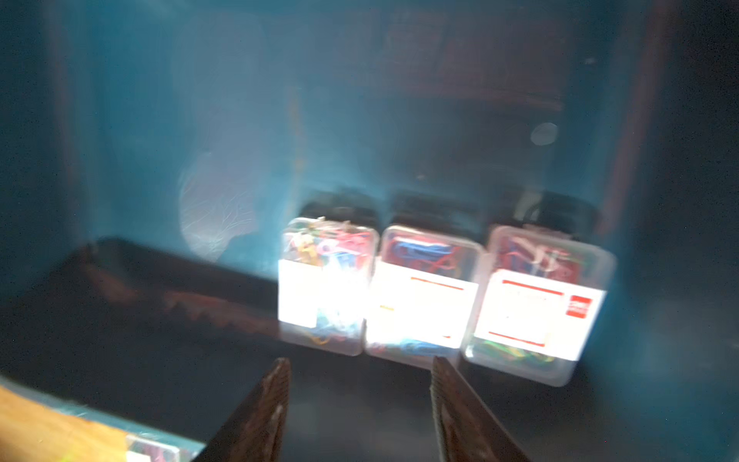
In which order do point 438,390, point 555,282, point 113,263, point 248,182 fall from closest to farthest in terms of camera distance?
point 438,390
point 555,282
point 248,182
point 113,263

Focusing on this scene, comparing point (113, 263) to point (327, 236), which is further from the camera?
point (113, 263)

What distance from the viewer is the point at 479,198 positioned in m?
0.143

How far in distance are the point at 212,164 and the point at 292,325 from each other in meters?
0.108

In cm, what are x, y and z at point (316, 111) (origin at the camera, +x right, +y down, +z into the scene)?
(-2.6, -6.1, 14.9)

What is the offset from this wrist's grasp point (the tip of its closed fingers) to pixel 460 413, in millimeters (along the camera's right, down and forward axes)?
(27, -2, -24)

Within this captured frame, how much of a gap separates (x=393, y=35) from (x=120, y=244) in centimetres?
23.2

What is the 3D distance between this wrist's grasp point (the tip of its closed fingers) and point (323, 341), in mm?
67

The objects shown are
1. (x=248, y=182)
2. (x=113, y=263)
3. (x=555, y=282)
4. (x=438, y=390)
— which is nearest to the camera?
(x=438, y=390)

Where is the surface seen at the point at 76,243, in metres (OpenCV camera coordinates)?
(-0.210, 0.012, 0.189)

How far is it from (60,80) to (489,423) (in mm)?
293

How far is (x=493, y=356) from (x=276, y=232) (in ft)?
0.467

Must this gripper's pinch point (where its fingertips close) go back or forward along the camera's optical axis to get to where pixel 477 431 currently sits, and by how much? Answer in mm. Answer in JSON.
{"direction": "back", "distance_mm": 31}

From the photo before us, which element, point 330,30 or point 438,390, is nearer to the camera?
point 438,390

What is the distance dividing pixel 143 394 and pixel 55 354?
0.069 m

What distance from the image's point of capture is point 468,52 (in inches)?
5.13

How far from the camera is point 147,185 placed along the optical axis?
180 millimetres

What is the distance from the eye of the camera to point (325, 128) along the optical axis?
0.493 ft

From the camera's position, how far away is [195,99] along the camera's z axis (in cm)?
16.1

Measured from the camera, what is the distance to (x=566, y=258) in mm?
120

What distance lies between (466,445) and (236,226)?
16.1cm

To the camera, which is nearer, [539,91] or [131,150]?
[539,91]

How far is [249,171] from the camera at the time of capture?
0.536ft

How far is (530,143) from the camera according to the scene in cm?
13.3

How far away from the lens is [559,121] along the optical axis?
5.05 inches

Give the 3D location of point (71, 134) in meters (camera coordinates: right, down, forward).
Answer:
(-0.204, -0.060, 0.180)

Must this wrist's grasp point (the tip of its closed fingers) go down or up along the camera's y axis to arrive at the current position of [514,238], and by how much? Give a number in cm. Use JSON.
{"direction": "up", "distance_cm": 4.5}
